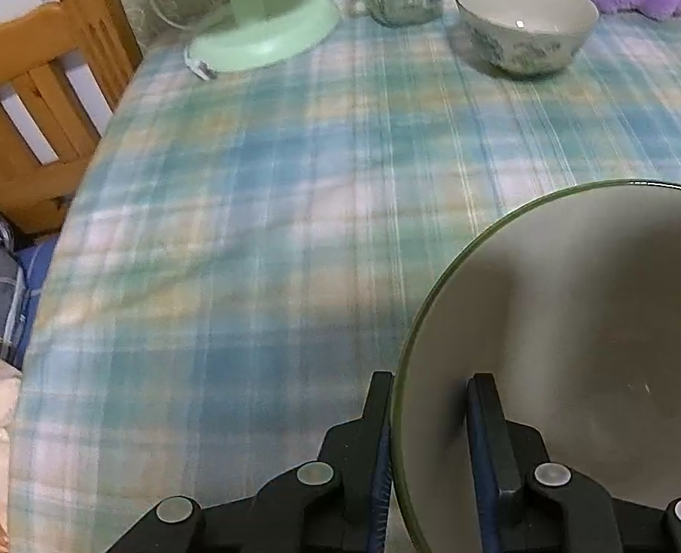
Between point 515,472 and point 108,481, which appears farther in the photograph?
point 108,481

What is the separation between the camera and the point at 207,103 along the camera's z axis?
39.9 centimetres

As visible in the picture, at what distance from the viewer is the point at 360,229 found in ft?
0.962

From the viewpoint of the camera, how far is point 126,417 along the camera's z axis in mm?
250

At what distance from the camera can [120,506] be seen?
22.1 centimetres

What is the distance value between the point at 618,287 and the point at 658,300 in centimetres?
1.4

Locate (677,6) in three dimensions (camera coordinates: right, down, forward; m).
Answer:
(0.396, -0.339, 0.382)

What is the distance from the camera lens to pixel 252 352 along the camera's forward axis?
260 millimetres

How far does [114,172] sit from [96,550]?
297 millimetres

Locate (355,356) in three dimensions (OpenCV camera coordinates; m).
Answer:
(0.008, 0.043, 0.249)

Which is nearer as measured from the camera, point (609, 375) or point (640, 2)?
point (609, 375)

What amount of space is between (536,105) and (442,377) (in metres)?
0.308

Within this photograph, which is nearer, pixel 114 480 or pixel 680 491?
pixel 680 491

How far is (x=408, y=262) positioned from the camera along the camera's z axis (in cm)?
27.4

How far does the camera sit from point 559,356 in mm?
129

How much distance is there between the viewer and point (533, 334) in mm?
126

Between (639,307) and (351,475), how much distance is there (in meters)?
0.101
